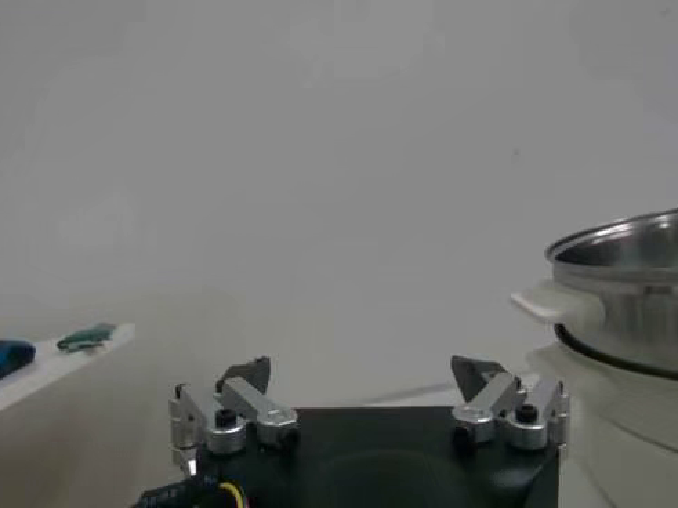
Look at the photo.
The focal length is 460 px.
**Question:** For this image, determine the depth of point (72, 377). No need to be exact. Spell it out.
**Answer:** six hundred eighty-six millimetres

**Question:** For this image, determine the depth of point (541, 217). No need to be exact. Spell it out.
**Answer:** six hundred fifty millimetres

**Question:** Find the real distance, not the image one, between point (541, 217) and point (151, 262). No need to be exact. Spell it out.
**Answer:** five hundred sixty-seven millimetres

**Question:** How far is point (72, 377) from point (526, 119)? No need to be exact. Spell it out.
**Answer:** seven hundred seventy millimetres

